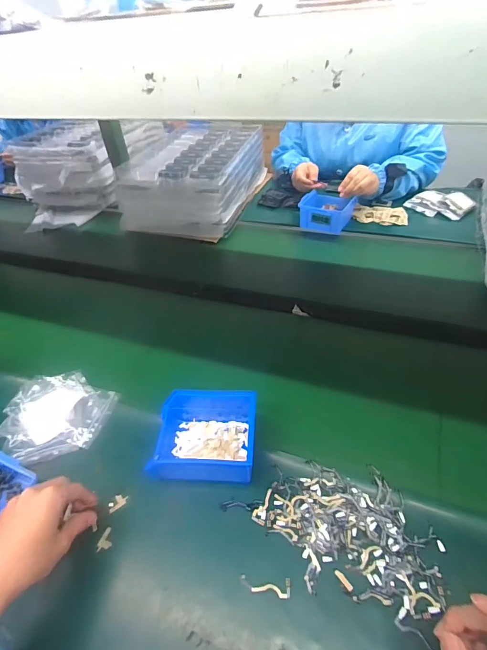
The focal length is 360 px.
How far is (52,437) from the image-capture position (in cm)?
54.3

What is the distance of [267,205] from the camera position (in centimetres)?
109.6

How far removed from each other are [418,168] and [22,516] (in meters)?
1.159

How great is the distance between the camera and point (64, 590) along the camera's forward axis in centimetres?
40.6

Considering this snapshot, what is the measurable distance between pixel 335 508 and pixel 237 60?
18.04 inches

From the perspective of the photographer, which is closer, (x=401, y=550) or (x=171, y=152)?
(x=401, y=550)

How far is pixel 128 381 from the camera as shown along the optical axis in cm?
68.1

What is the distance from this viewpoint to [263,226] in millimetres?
997

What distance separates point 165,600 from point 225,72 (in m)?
0.499

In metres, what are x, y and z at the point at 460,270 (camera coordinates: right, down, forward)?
(0.469, -0.118, 0.787)

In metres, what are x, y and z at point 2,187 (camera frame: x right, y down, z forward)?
(-0.890, -0.508, 1.339)

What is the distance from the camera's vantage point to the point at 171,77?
0.235 m

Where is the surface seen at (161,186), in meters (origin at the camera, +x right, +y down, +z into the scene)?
(-0.204, -0.343, 0.900)

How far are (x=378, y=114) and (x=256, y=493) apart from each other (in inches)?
16.86

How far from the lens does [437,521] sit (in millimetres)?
424

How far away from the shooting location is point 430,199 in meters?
0.963

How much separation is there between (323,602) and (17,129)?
1875 mm

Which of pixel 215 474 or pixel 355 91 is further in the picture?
pixel 215 474

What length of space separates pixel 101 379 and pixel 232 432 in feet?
0.999

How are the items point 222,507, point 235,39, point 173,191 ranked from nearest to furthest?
point 235,39 → point 222,507 → point 173,191

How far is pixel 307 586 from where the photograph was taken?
0.394 m

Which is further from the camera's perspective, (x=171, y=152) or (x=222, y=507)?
(x=171, y=152)

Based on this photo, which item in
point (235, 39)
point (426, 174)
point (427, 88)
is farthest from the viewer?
point (426, 174)
